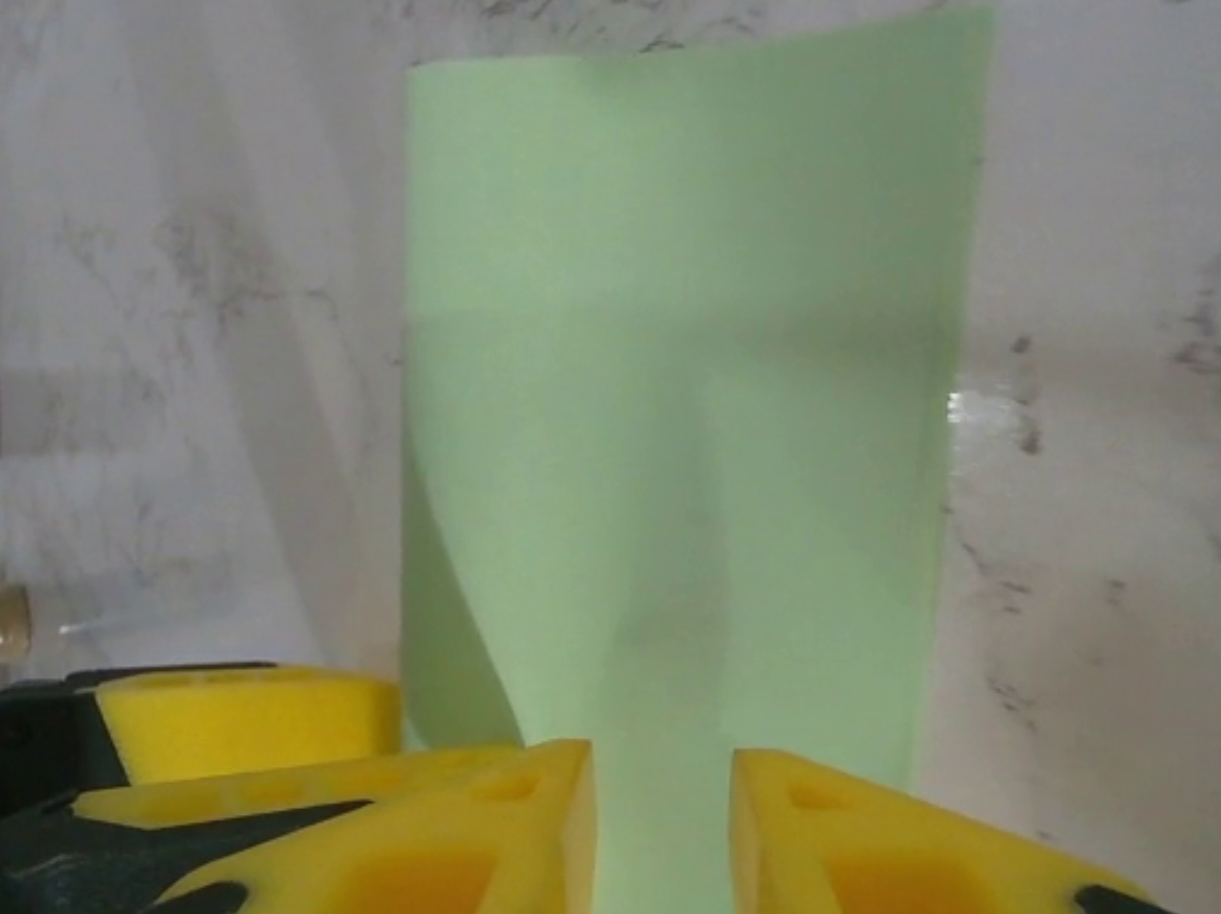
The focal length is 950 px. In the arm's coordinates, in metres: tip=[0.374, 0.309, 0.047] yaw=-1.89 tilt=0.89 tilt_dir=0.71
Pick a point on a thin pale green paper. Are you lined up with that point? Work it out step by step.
Thin pale green paper: pixel (684, 262)
Where the gripper would land, going straight down: (856, 720)
Error right in the picture ≈ -0.028 m
Error up in the picture ≈ 0.058 m
Picture right, in the arm's axes = (cos(yaw), sin(yaw)) = (cos(-1.89), sin(-1.89)) = (-0.314, -0.949)
Picture up, in the arm's axes = (-sin(yaw), cos(yaw)) = (0.949, -0.314)
Move = error right * picture right + error up * picture up = -0.028 * (-0.314, -0.949) + 0.058 * (0.949, -0.314) = (0.064, 0.008) m
Goal = tip + move = (0.374, 0.309) + (0.064, 0.008) = (0.438, 0.317) m
Length of the move = sqrt(0.064^2 + 0.008^2) = 0.064 m
Lined up (within 0.02 m)? 0.064 >= 0.02, so no
